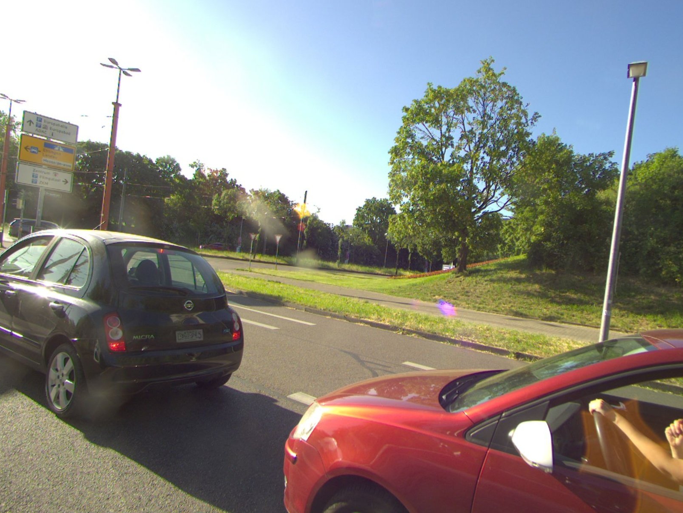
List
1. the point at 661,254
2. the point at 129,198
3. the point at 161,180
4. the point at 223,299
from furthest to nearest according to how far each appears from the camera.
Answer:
the point at 161,180 → the point at 129,198 → the point at 661,254 → the point at 223,299

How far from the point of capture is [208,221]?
247 feet

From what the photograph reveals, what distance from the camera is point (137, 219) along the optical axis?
232 feet

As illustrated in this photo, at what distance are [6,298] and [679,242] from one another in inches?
850

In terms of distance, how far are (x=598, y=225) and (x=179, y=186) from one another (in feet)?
221

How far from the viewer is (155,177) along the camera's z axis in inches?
2630

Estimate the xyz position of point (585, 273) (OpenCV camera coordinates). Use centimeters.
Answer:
(1153, 76, 1946)

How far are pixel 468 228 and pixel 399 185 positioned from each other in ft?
14.0

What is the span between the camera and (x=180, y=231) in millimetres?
71950

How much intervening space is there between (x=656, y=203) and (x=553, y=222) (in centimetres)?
477

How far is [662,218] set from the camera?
18.4 metres

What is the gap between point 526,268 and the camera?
22.1 meters

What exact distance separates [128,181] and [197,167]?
49.3 ft

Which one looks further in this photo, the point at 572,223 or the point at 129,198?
the point at 129,198

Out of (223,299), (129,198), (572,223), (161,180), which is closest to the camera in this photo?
(223,299)

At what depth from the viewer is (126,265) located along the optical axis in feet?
12.4

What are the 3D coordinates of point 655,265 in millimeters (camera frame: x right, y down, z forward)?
(13433, 381, 17527)

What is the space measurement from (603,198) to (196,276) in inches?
976

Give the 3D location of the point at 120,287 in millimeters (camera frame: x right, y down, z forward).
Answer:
(-1831, 248, 3553)

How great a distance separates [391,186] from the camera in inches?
885

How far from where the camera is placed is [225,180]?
77.3 m

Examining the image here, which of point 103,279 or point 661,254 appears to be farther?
point 661,254

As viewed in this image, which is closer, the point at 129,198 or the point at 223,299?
the point at 223,299
